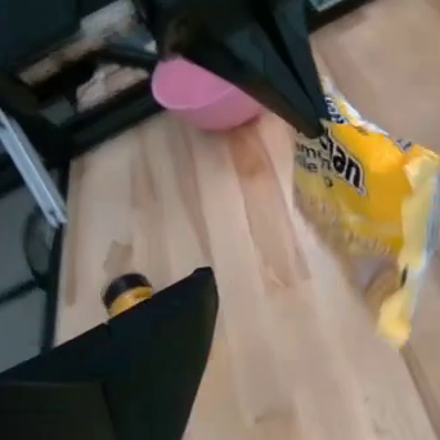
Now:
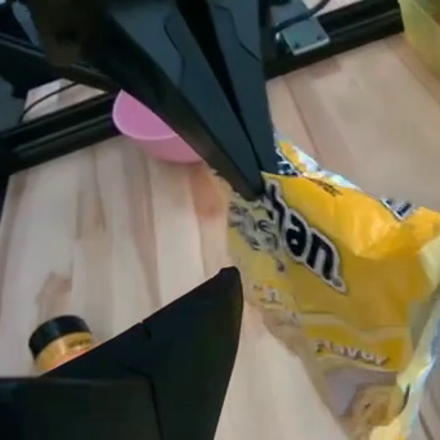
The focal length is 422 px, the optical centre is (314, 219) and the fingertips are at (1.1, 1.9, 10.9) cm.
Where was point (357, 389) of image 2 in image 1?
[376, 269]
